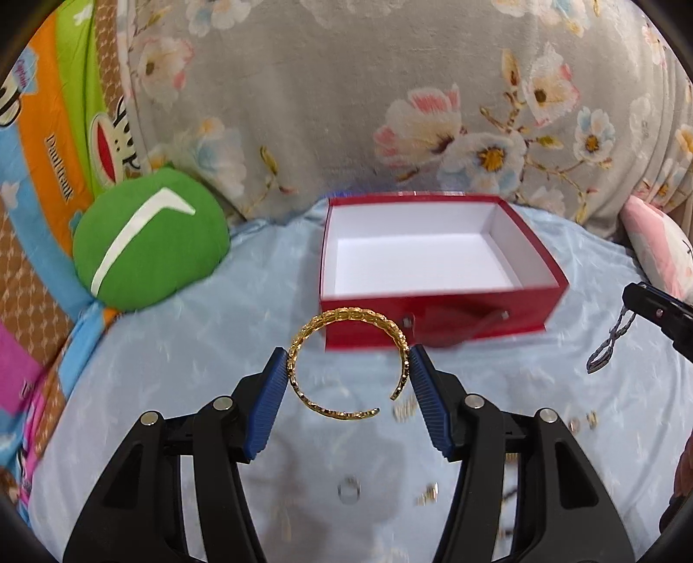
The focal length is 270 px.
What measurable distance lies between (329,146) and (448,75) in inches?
10.93

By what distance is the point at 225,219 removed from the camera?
0.547 m

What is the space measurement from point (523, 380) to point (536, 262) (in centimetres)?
18.6

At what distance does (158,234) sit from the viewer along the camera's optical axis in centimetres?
41.2

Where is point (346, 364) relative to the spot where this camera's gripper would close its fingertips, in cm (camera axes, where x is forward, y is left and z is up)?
(17.9, 0.0, -6.5)

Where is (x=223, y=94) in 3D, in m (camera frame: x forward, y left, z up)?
(0.374, 0.234, 0.355)

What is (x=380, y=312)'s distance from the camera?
288mm

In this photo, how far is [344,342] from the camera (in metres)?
0.326

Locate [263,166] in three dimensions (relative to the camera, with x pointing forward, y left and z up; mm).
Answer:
(501, 172, 240)

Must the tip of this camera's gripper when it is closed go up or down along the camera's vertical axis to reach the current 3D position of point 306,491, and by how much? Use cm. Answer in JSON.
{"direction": "down", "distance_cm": 16.0}

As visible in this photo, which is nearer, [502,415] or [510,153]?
[502,415]

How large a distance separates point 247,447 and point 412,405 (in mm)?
239

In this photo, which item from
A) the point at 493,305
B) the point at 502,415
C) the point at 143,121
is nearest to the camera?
the point at 502,415

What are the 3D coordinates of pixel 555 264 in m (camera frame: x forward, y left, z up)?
(0.291, -0.293, 0.024)

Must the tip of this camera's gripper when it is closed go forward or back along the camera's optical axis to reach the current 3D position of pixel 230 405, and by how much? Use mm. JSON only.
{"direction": "back", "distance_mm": 60}

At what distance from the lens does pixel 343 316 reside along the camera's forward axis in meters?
0.136

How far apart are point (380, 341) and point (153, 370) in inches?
12.90

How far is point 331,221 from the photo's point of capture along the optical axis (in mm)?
440

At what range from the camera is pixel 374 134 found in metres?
0.462

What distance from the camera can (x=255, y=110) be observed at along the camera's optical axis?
16.11 inches

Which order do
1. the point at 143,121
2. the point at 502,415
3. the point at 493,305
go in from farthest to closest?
the point at 143,121
the point at 493,305
the point at 502,415

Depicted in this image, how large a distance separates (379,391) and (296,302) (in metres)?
0.191

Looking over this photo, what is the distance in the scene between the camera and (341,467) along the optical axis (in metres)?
0.210

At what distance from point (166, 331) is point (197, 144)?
37.8 cm

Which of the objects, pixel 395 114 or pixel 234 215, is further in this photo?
pixel 234 215

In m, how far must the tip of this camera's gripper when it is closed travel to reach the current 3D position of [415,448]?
0.171
